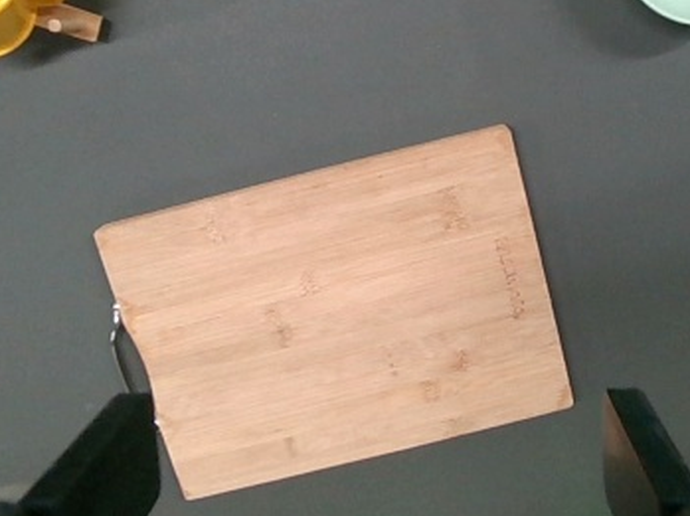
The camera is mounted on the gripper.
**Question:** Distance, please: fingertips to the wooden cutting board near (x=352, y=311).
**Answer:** 449 millimeters

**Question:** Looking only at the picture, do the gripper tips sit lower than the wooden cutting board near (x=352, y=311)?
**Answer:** yes

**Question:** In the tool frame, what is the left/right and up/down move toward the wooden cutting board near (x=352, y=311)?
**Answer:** 52 millimeters left, 103 millimeters down

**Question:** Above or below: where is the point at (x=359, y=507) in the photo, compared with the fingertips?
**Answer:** below

